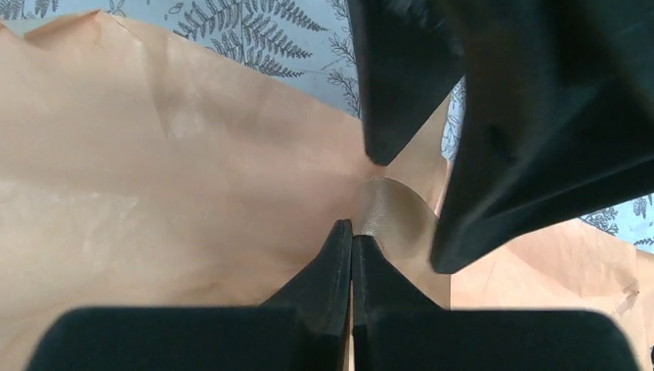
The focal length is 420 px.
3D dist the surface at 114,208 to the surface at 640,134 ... 8 inches
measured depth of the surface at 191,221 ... 9 inches
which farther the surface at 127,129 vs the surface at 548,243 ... the surface at 548,243
